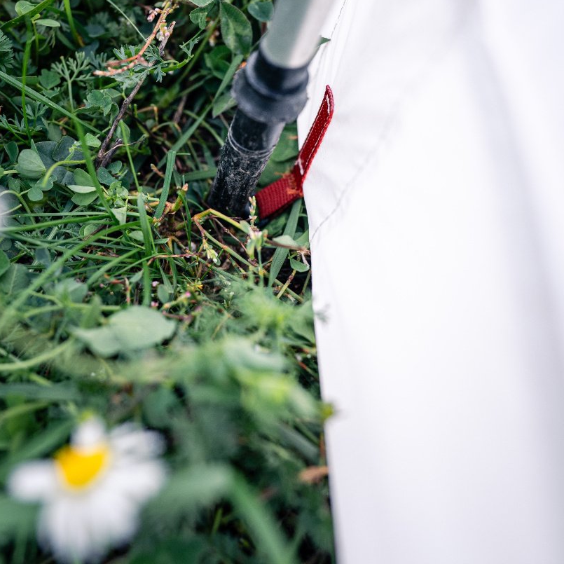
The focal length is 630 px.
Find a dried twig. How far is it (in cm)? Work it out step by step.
Position in the image: (115, 124)
Endpoints: (95, 166), (144, 76)
Size in the image = √((144 − 95)² + (166 − 76)²) = 102 px
Physical size ≈ 3.1 cm
Distance = focal length × physical size / size in the image = 630 × 3.1 / 102 = 19.1 cm
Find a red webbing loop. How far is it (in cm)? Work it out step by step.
Position in the image: (302, 164)
Endpoints: (265, 217), (332, 92)
Size in the image = √((332 − 265)² + (217 − 92)²) = 142 px
Physical size ≈ 4.5 cm
Distance = focal length × physical size / size in the image = 630 × 4.5 / 142 = 20.0 cm
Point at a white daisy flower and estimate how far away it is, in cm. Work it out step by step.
Position in the image: (92, 488)
Endpoints: (38, 531), (158, 434)
Size in the image = √((158 − 38)² + (531 − 434)²) = 154 px
Physical size ≈ 2.7 cm
Distance = focal length × physical size / size in the image = 630 × 2.7 / 154 = 11.0 cm
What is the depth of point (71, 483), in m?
0.111
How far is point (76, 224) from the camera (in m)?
0.185
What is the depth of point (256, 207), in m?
0.202
